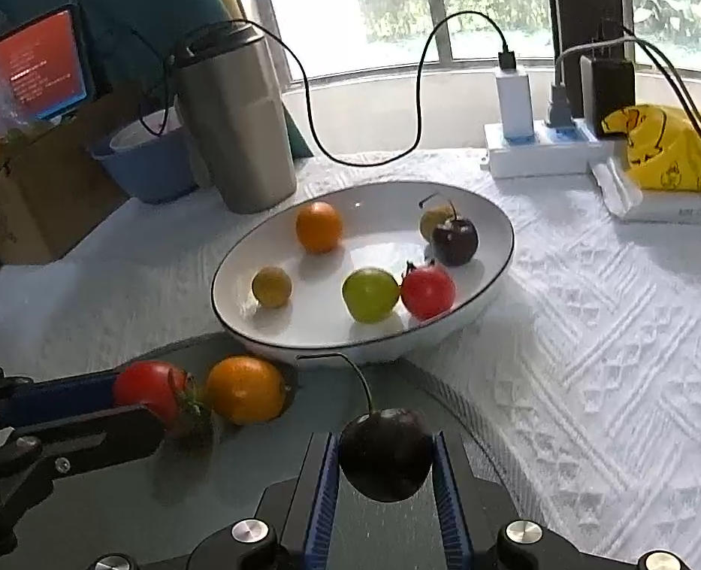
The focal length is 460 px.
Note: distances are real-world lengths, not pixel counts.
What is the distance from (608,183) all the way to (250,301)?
0.856ft

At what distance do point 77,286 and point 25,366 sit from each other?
0.105m

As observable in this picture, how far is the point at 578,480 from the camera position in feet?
0.493

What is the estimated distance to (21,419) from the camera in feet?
0.461

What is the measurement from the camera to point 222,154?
38.4 centimetres

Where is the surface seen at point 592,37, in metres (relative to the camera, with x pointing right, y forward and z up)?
(0.229, 0.360, 0.247)

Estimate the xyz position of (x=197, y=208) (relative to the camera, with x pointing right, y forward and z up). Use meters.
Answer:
(-0.159, 0.459, 0.080)

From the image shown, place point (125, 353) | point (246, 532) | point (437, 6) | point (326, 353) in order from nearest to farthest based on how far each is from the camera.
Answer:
point (246, 532) → point (326, 353) → point (125, 353) → point (437, 6)

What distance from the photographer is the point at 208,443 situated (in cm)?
21.1

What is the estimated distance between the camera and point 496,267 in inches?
9.22

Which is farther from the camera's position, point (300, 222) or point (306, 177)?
point (306, 177)

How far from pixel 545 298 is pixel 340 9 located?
194.7 cm

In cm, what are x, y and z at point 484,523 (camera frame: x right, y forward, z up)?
(2.5, 7.6, -4.4)

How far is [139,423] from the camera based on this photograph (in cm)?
13.8

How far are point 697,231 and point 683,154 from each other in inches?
2.12

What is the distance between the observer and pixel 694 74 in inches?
53.23

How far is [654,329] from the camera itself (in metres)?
0.197

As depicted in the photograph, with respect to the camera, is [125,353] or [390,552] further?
[125,353]

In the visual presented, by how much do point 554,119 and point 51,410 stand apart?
0.418 metres

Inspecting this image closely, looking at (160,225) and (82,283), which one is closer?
(82,283)

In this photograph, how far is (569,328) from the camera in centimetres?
21.5

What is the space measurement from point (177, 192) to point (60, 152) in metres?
0.154

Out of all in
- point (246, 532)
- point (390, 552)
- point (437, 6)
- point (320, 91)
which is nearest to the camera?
point (246, 532)
